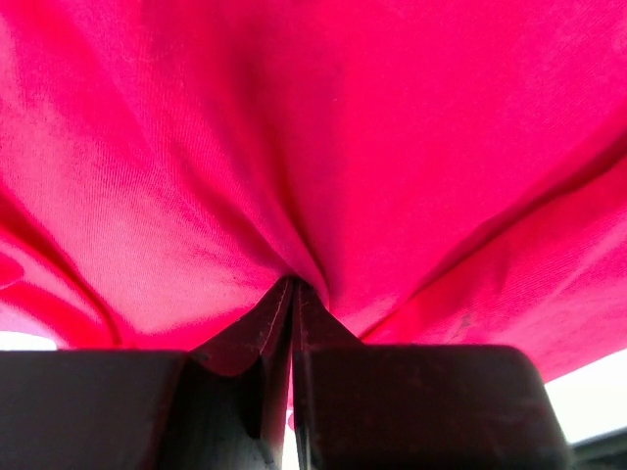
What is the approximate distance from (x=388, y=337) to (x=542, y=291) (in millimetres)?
59

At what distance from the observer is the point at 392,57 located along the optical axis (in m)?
0.095

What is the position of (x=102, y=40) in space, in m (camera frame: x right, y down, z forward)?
(-0.051, -0.049, 0.093)

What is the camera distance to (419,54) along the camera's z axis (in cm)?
9.5

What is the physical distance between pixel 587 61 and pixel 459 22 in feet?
0.116

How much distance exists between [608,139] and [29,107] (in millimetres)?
163

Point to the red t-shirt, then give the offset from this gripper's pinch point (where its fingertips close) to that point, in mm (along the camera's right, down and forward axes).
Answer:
(323,147), offset (10, -44, -38)

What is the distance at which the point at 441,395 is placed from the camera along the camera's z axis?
1.30 inches

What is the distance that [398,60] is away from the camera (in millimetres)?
95

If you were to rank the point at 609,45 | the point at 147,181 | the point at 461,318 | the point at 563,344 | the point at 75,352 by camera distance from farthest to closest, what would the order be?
the point at 563,344 > the point at 461,318 > the point at 147,181 > the point at 609,45 > the point at 75,352

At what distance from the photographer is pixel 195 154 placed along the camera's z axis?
0.111m

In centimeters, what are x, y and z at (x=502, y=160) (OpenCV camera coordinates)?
(5.8, -2.4, 11.5)

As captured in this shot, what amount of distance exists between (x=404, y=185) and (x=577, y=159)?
0.169 feet

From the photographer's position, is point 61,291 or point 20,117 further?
point 61,291

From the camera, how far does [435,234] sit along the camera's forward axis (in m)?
0.130

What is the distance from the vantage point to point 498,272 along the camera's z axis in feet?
0.445

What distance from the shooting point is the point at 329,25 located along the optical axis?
8.8 cm

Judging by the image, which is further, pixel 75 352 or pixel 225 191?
pixel 225 191
